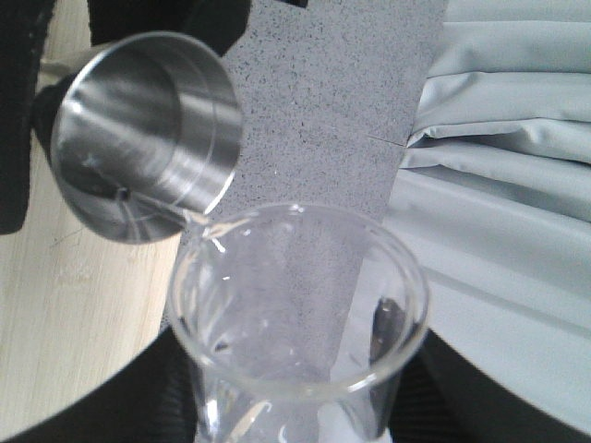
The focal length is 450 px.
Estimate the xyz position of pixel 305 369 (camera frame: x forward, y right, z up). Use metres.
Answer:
(0.104, 0.001, -0.036)

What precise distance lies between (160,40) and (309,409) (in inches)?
2.92

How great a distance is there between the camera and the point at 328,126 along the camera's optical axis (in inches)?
16.45

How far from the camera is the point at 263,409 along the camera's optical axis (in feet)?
0.256

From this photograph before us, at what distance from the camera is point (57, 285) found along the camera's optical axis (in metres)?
0.240

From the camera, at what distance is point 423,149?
53.9 cm

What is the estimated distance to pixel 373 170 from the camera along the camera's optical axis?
511 millimetres

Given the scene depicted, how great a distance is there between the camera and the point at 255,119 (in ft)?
1.122

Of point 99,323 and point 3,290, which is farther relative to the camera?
point 99,323

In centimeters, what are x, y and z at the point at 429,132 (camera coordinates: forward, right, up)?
(52.9, 15.2, 9.2)

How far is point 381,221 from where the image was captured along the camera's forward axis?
571 mm

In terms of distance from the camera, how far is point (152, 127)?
112mm

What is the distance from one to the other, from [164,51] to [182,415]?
0.242ft

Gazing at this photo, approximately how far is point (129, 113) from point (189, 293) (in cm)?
5.1

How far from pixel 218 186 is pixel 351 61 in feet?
1.103

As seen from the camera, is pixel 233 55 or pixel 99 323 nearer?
pixel 99 323

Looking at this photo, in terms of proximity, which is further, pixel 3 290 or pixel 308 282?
pixel 3 290

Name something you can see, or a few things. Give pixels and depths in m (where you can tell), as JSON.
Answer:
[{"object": "jigger", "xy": [149, 129], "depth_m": 0.112}, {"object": "beaker", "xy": [295, 315]}]
